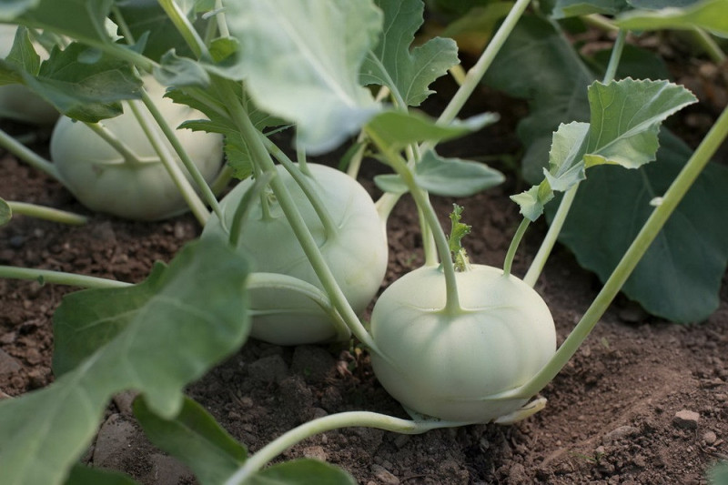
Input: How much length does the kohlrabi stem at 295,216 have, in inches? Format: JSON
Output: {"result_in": 5.9}
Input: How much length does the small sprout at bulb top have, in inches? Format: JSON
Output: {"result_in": 1.3}
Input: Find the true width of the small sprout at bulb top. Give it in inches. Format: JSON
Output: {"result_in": 0.5}
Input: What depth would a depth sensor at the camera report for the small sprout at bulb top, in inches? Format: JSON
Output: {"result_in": 24.0}
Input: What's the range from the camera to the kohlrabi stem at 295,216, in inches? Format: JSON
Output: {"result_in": 23.0}
